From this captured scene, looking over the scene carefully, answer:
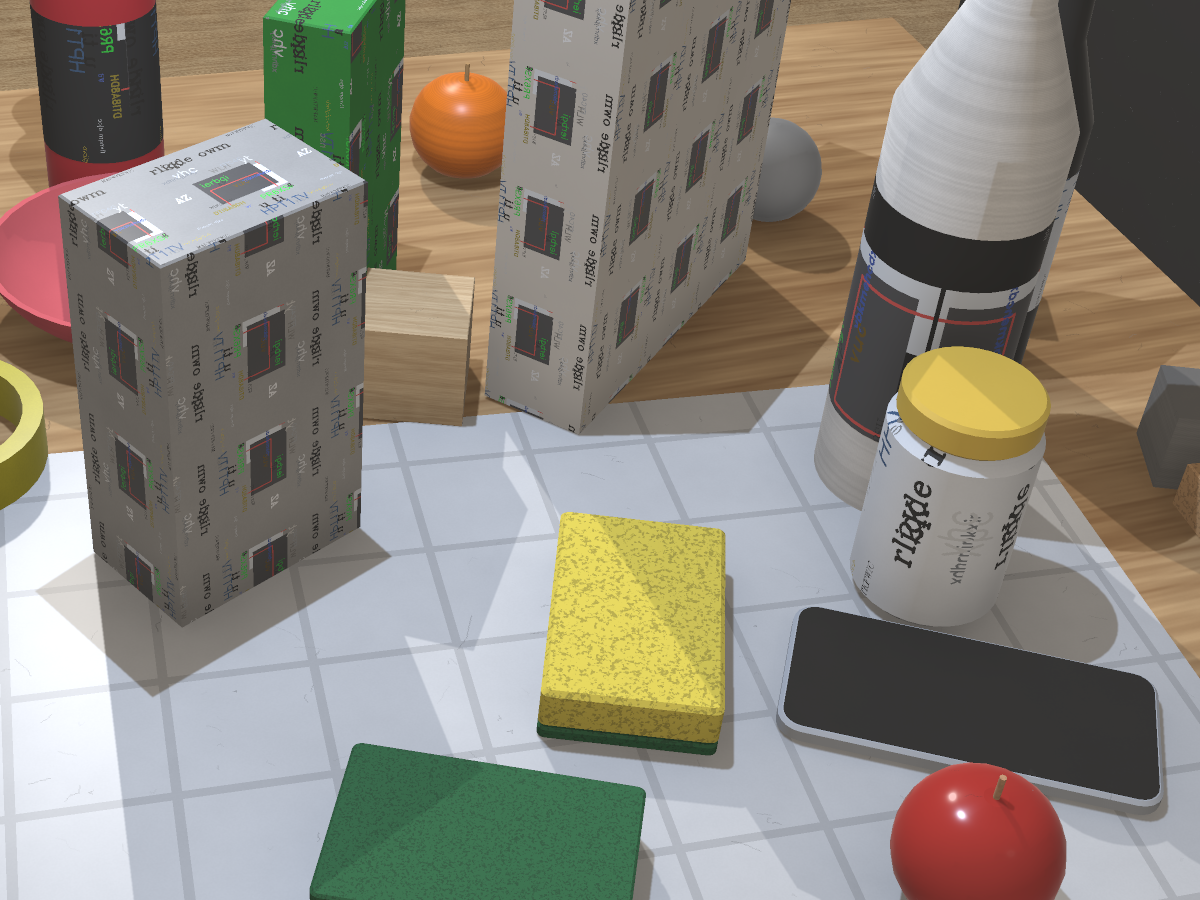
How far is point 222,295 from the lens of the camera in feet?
2.126

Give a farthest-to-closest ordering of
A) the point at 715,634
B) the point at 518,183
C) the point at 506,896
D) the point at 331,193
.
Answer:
1. the point at 518,183
2. the point at 715,634
3. the point at 331,193
4. the point at 506,896

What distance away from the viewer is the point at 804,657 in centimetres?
73.6

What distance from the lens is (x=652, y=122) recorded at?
782mm

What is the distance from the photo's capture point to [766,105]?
913mm

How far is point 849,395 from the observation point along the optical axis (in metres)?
0.802

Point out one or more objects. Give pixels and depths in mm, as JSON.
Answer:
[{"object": "jar", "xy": [950, 486], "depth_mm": 716}, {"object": "sponge", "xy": [636, 635], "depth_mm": 712}]

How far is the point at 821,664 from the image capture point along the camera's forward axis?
73.4cm

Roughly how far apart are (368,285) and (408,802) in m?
0.286

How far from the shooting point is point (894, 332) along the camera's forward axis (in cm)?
76.7

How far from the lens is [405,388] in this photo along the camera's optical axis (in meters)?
0.831

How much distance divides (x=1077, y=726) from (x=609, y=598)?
0.192m

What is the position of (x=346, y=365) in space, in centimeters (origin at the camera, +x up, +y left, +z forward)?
(3.3, 10.0, 72.0)

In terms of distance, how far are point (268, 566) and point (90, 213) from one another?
175 mm

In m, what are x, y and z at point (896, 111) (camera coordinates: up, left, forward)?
(0.136, -0.119, 0.730)

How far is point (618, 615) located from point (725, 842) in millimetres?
102

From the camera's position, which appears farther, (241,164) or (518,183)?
(518,183)

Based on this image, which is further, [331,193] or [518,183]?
[518,183]
